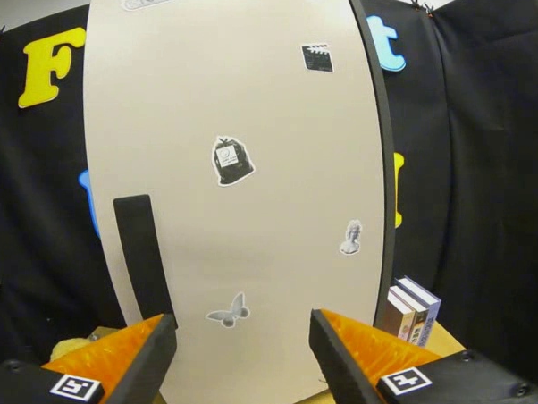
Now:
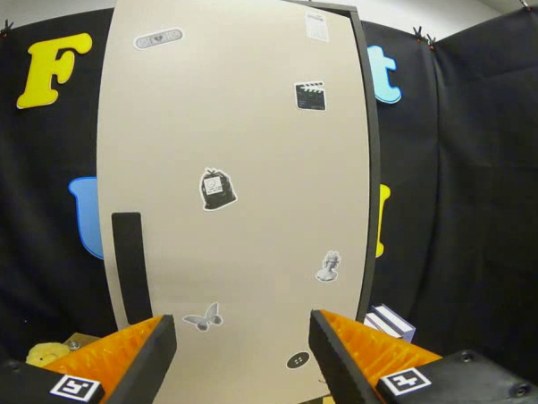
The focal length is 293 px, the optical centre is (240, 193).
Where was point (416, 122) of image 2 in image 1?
[424, 89]
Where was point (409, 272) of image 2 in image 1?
[430, 241]
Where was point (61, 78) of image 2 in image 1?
[59, 73]
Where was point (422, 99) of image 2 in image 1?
[426, 66]
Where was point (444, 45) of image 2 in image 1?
[442, 12]
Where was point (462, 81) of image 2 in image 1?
[465, 47]
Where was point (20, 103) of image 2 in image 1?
[21, 102]
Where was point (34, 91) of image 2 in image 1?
[34, 89]
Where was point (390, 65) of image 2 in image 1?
[390, 34]
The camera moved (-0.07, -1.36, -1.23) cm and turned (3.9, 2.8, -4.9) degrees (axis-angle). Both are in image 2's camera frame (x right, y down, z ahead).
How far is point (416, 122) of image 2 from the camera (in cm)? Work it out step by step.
Same point in image 1: (424, 89)
Lens distortion: too large to triangulate
Estimated depth ≈ 97.5 cm
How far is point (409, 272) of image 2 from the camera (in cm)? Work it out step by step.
Same point in image 1: (430, 241)
Lens distortion: too large to triangulate
Estimated depth ≈ 101.1 cm
